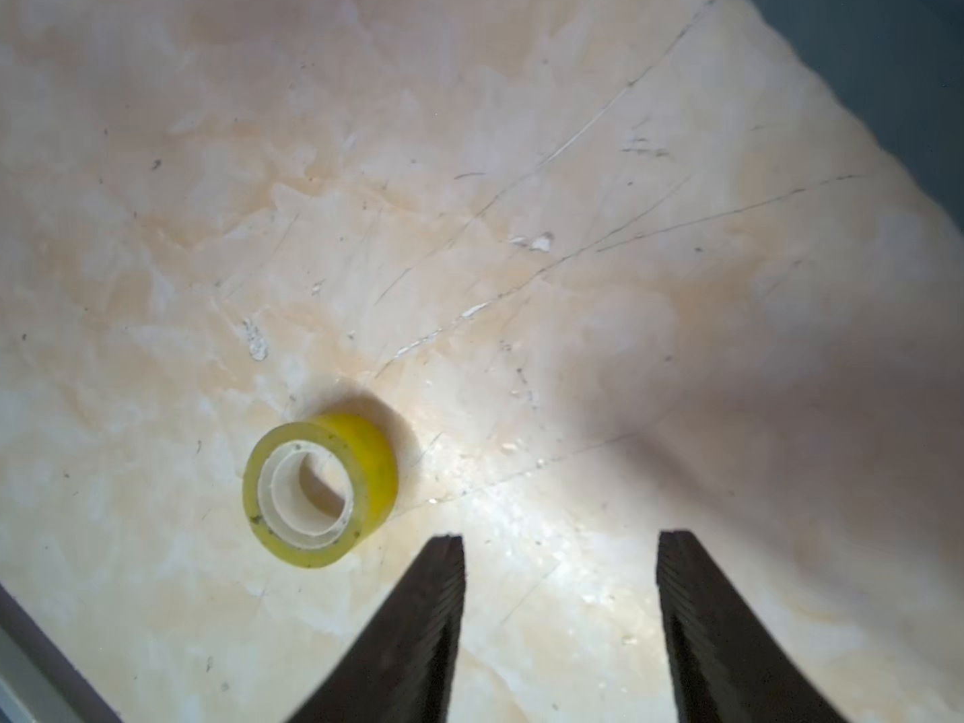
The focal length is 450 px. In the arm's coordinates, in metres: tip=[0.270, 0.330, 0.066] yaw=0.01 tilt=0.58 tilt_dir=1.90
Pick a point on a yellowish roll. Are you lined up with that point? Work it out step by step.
Yellowish roll: pixel (319, 485)
Where the gripper would land: (586, 495)
Offset right in the picture ≈ -0.100 m
Offset up in the picture ≈ -0.003 m
Picture right, in the arm's axes = (cos(yaw), sin(yaw)) = (cos(0.01), sin(0.01)) = (1.000, 0.010)
Picture up, in the arm's axes = (-sin(yaw), cos(yaw)) = (-0.010, 1.000)
Move = offset right · picture right + offset up · picture up = -0.100 · (1.000, 0.010) + (-0.003) · (-0.010, 1.000) = (-0.100, -0.004) m
New position = tip + move = (0.270, 0.330) + (-0.100, -0.004) = (0.170, 0.326) m
Distance to move = √((-0.100)² + (-0.004)²) = 0.100 m
Lined up (within 0.02 m)? 0.100 ≥ 0.02, so no
